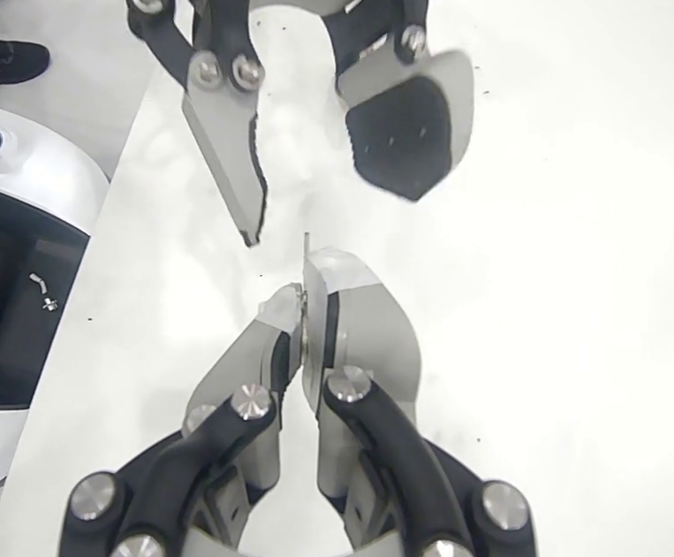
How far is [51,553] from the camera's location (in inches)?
8.36

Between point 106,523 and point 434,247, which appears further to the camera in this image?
point 434,247

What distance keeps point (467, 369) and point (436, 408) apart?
0.102 ft

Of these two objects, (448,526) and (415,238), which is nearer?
(448,526)

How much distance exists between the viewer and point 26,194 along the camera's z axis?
55.1 centimetres

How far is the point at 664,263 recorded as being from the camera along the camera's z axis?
31.2 cm

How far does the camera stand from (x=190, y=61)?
11.6 cm

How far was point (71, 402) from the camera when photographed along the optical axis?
23.5 centimetres

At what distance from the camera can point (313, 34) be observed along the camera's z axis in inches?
12.85

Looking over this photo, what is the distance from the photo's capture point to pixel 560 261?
0.985 feet

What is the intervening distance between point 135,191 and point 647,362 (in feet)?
1.156

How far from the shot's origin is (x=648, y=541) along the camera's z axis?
258mm

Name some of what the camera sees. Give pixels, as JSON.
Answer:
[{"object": "key", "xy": [306, 247]}]

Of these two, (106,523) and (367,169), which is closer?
(106,523)

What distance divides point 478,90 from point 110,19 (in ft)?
3.843

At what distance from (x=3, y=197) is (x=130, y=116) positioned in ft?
1.810

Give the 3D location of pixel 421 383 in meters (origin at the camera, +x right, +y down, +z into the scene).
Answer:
(0.053, 0.063, 0.263)

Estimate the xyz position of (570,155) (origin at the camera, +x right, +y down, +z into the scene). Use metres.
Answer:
(0.169, -0.089, 0.326)
